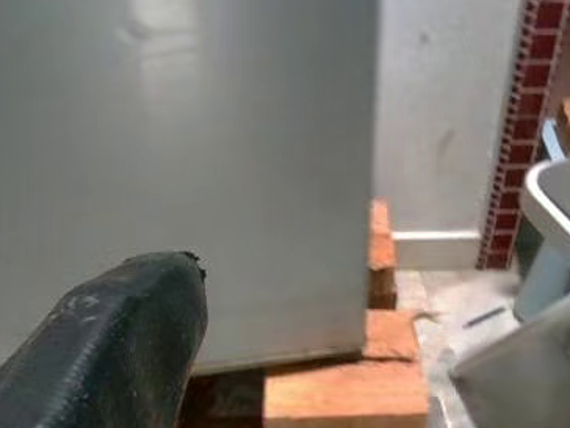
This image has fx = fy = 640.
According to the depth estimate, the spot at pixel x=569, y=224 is 0.709 meters from the camera.
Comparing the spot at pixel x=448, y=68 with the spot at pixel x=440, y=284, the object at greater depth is the spot at pixel x=440, y=284.
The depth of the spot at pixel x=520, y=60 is 0.993 meters.
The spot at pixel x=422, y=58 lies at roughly 1.014 meters from the camera.
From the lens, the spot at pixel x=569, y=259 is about 0.704 meters away.
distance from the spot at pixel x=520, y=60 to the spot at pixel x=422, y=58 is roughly 0.158 meters
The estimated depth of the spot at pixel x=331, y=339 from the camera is 0.801 meters.
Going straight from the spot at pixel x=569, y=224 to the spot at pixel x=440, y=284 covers 0.509 meters.
